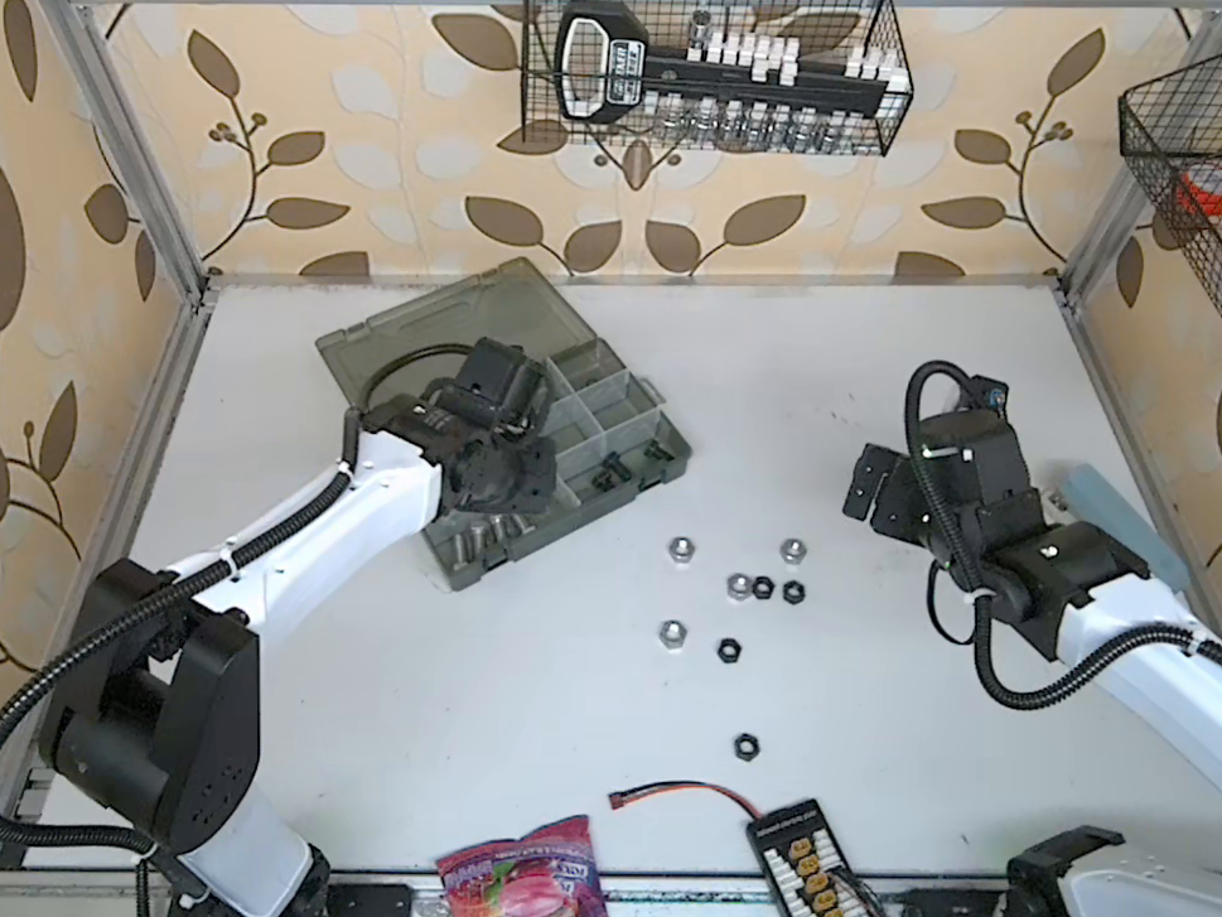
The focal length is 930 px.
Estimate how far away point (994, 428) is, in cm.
62.7
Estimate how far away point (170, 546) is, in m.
0.99
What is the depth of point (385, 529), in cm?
57.1
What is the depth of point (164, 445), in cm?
108.4
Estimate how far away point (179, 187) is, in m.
1.16
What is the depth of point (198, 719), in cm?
44.0
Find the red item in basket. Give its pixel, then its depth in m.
(1206, 188), 0.889 m
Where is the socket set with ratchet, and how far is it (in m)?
(715, 86), 0.854 m
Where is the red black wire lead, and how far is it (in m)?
(617, 799), 0.822 m
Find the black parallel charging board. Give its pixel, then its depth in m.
(808, 881), 0.765 m
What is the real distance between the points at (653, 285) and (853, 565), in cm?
47.2
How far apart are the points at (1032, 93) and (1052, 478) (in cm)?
42.9
